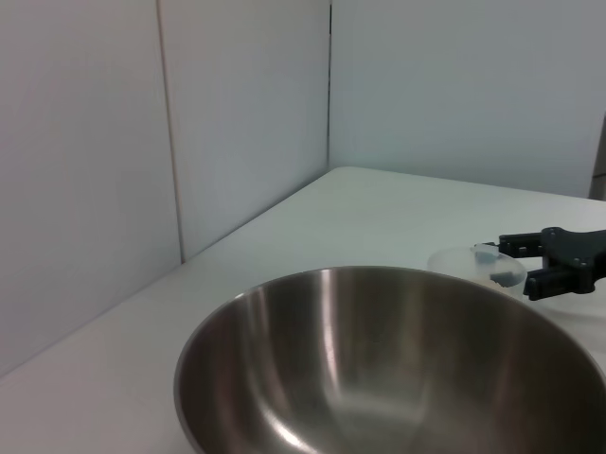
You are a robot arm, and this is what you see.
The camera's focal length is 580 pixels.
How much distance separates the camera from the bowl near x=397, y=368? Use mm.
410 mm
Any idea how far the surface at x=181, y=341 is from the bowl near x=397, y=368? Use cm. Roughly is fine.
18 cm
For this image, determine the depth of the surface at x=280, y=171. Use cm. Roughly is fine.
78 cm
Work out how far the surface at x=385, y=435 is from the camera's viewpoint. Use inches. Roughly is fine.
15 in
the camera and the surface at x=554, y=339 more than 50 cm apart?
No
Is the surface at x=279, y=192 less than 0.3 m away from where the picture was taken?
No
